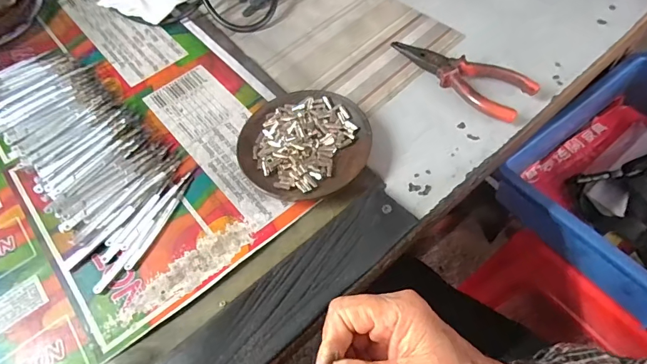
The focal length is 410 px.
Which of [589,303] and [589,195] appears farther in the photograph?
[589,195]

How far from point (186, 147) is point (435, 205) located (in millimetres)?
233

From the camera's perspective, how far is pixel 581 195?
1.644ft

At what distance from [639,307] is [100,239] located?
521 mm

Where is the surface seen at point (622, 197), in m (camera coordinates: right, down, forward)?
(0.369, 0.019, 0.492)

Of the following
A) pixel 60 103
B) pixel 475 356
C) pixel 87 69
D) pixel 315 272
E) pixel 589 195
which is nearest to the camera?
pixel 475 356

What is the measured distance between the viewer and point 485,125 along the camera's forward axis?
0.37m

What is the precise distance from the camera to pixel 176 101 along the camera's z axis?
416 mm

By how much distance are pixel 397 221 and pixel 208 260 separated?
151mm

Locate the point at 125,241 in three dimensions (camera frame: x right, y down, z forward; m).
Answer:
(-0.160, 0.048, 0.329)

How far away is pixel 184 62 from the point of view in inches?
17.59

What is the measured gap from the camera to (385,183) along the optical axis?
350 mm

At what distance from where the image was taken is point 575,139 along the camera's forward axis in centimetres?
55.8

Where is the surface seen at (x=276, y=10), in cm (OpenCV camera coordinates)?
(-5.4, -19.8, 48.5)

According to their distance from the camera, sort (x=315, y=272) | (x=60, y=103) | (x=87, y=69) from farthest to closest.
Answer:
(x=87, y=69) → (x=60, y=103) → (x=315, y=272)

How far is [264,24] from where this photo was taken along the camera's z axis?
18.71 inches

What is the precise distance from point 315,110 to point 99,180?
19.4 centimetres

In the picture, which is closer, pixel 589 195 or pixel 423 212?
pixel 423 212

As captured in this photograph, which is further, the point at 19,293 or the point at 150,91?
the point at 150,91

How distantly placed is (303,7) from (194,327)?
1.234ft

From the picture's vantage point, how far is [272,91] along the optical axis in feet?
1.37

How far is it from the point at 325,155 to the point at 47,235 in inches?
9.53

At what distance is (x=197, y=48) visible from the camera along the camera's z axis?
17.98 inches
